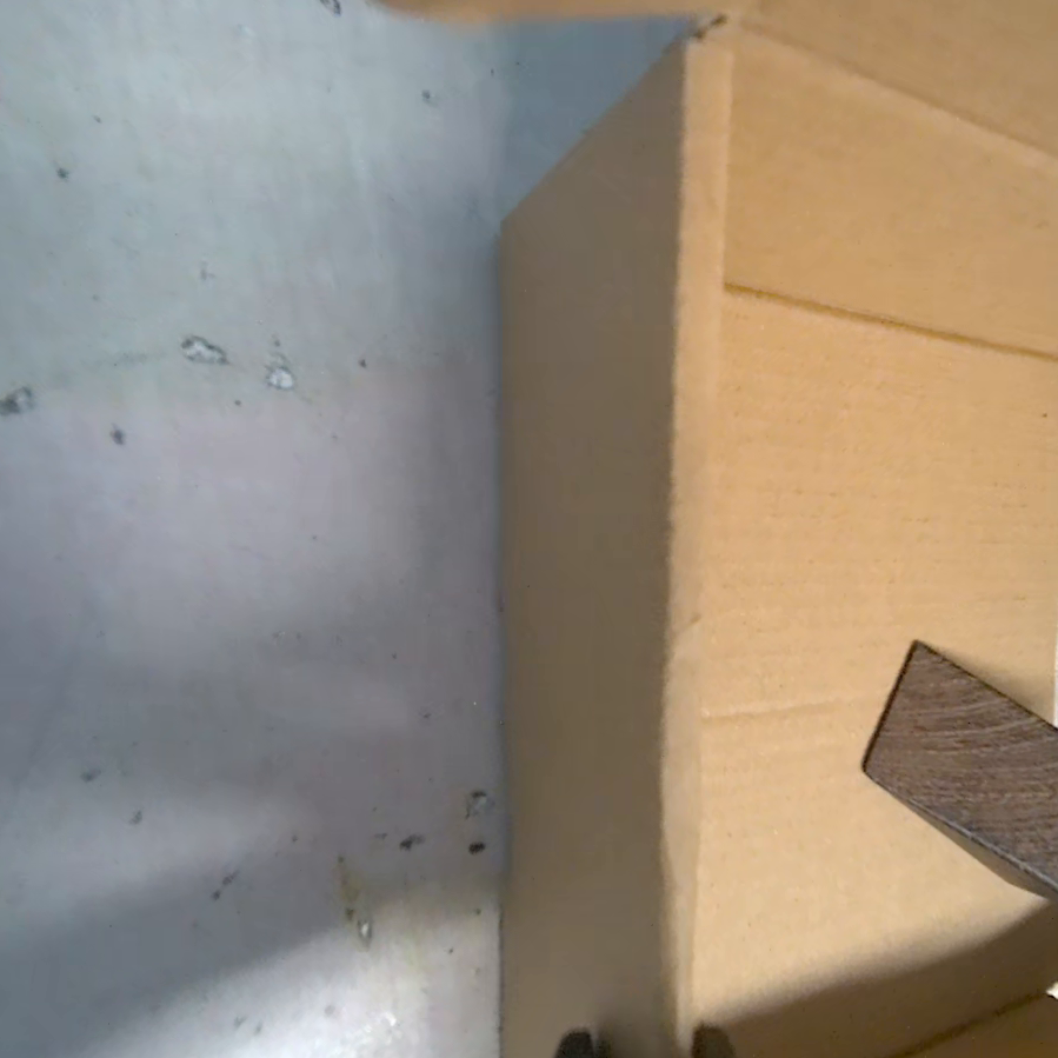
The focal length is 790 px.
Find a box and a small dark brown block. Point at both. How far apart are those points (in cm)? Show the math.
Box: at (924, 377), depth ≈ 15.8 cm
Small dark brown block: at (964, 754), depth ≈ 16.6 cm
Gap across the image ≈ 7.3 cm
Depth gap = 16.6 − 15.8 = 0.8 cm
Straight-line distance = √(gap across the image² + depth gap²) = √(7.3² + 0.8²) = 7.3 cm
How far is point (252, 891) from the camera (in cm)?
10.8
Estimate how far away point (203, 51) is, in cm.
10.0
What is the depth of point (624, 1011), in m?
0.087
